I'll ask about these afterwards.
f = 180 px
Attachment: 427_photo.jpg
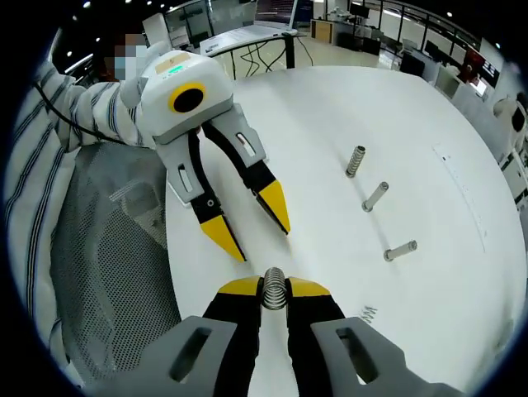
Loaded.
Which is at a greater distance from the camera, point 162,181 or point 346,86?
Point 346,86
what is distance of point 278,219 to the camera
15.3 cm
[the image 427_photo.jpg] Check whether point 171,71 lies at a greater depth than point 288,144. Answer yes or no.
No
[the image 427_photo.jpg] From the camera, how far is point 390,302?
15.9 cm
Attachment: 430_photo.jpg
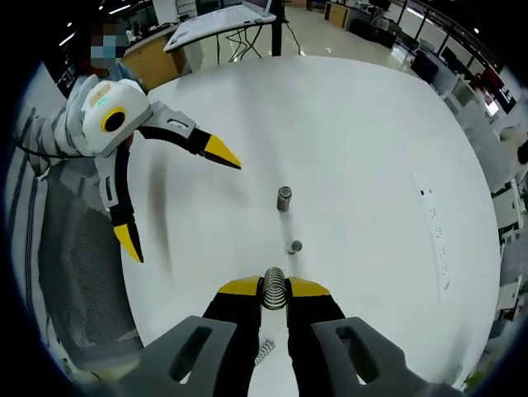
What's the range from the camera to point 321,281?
21.1 cm
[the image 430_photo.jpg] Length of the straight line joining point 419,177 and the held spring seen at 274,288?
36.2 cm
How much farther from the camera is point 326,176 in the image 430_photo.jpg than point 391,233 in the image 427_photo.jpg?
5.9 cm
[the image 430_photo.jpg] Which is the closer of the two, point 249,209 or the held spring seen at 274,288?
The held spring seen at 274,288
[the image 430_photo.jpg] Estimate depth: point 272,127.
28.9 cm
